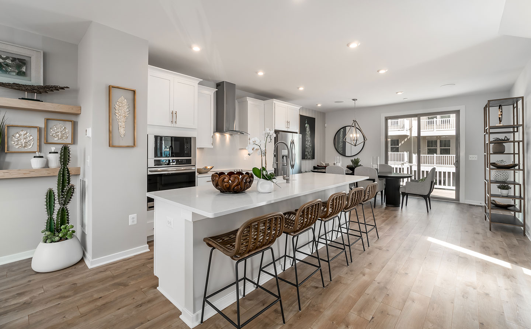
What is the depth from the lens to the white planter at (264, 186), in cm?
214.5
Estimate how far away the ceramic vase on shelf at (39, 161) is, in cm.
269.3
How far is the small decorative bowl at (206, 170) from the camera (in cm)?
403.5
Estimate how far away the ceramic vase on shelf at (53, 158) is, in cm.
279.3
